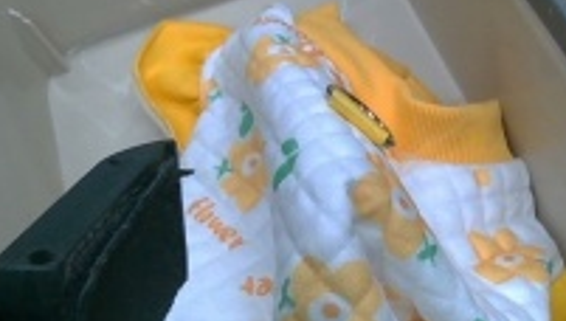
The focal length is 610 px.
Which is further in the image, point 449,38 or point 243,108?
point 449,38

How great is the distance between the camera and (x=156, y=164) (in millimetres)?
91

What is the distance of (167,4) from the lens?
29.4 cm

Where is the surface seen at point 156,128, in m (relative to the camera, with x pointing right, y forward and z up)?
(-0.055, 0.276, 0.014)

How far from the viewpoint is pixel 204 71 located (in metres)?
0.261

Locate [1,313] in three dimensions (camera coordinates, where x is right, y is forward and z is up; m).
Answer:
(-0.029, 0.068, -0.016)

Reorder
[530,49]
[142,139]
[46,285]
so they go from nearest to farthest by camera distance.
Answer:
[46,285] < [530,49] < [142,139]

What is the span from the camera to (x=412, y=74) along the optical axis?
0.850 feet

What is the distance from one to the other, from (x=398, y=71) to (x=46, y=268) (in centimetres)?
19.8

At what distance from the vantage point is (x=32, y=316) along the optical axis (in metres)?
0.067

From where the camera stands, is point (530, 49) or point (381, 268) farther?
point (530, 49)

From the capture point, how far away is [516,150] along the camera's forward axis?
22.6cm

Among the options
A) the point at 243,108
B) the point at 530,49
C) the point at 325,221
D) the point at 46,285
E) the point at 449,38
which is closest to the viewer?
the point at 46,285

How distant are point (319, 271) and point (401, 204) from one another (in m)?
0.027

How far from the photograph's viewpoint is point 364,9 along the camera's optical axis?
0.289 meters

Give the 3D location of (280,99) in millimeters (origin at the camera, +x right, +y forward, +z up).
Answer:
(0, 181, 18)

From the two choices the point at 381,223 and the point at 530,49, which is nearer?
the point at 381,223

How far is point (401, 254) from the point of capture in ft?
0.485

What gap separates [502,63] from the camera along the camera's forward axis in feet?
0.704

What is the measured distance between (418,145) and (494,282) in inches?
2.11

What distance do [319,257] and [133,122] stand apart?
0.534 feet

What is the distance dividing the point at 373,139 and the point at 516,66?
7.3 centimetres

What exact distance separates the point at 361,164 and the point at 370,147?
1.3 cm
